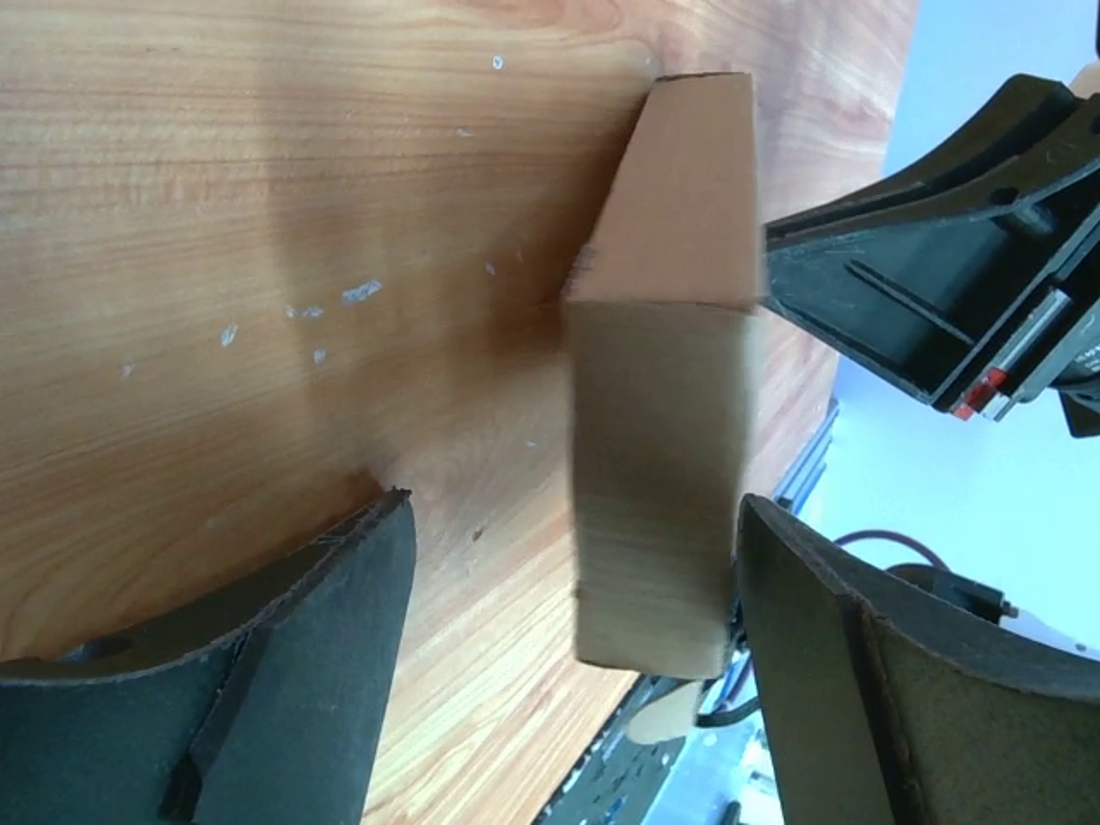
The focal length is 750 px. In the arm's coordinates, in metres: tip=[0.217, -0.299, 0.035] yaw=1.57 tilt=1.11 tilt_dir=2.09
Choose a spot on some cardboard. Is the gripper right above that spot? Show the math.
Cardboard: pixel (664, 293)
Going straight down, the gripper lands at: (571, 506)
Error right in the picture ≈ -0.003 m
Error up in the picture ≈ 0.047 m
Picture right, in the arm's axes = (cos(yaw), sin(yaw)) = (cos(1.57), sin(1.57)) = (0.001, 1.000)
Picture up, in the arm's axes = (-sin(yaw), cos(yaw)) = (-1.000, 0.001)
Move = error right × picture right + error up × picture up = -0.003 × (0.001, 1.000) + 0.047 × (-1.000, 0.001) = (-0.047, -0.003) m
New position = tip + move = (0.217, -0.299) + (-0.047, -0.003) = (0.170, -0.302) m
Distance to move = √((-0.047)² + (-0.003)²) = 0.047 m
Lined up (within 0.02 m)? 0.047 ≥ 0.02, so no
